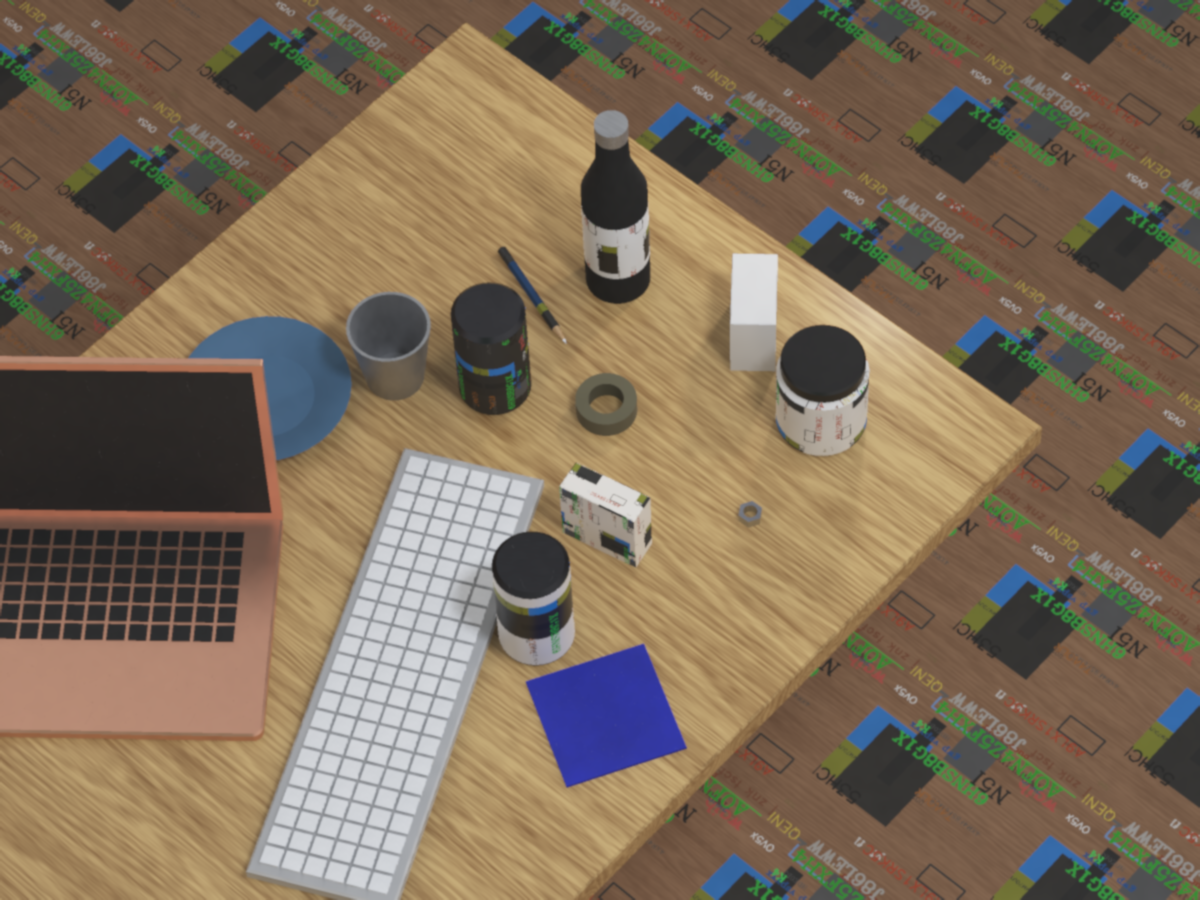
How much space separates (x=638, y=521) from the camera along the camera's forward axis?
3.264m

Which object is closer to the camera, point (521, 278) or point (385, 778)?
point (385, 778)

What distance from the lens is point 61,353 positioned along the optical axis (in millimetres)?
4427

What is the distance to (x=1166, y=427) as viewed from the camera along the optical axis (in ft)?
14.188

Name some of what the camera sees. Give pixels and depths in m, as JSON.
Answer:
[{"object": "can", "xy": [533, 598], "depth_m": 3.167}, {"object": "cup", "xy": [390, 343], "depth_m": 3.433}]

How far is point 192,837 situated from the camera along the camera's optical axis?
10.461ft

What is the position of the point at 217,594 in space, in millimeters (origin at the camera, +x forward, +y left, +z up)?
(3302, 334, -126)

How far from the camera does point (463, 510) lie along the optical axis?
10.941 feet

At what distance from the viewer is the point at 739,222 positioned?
351.5 cm

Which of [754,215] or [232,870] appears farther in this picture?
[754,215]

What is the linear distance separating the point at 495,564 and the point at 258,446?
24.6cm

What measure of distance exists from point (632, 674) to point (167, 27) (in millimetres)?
1695

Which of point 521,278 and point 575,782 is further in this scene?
point 521,278

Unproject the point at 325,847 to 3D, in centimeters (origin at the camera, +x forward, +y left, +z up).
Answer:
(316.1, 22.9, -33.2)

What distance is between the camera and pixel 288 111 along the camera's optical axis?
15.122 ft

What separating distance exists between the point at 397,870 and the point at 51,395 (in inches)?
19.81

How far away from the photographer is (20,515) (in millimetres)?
3352

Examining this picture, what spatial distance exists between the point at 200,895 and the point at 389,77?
1.692 m
